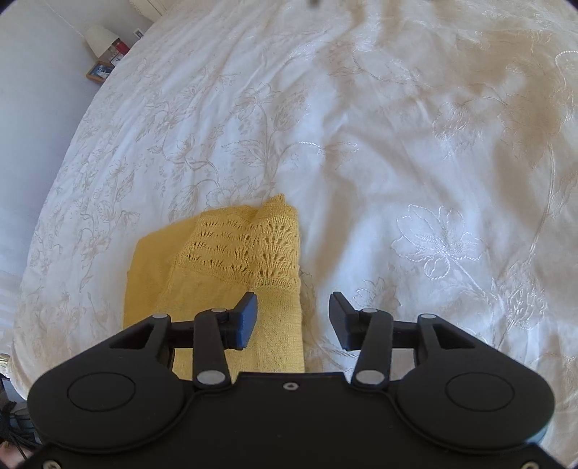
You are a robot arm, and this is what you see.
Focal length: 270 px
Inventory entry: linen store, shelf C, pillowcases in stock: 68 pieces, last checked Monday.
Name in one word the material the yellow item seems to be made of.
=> Fabric
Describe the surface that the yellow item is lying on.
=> It is lying on a white bedspread with floral stitching.
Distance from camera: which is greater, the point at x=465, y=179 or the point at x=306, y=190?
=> point at x=306, y=190
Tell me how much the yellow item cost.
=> I can't tell its price from a photo.
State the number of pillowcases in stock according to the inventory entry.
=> 68 pieces
